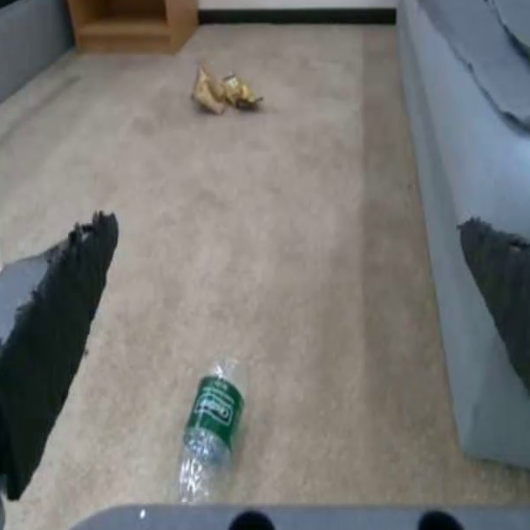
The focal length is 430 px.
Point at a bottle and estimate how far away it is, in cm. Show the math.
Location: (211, 429)
Endpoints: (186, 427), (235, 436)
Apparent size = √((235 - 186)² + (436 - 427)²) = 50 px
Actual size ≈ 5.7 cm
Depth = focal length × actual size / apparent size = 430 × 5.7 / 50 = 49.0 cm
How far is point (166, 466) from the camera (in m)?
0.52
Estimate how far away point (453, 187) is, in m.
0.48
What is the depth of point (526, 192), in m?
0.33
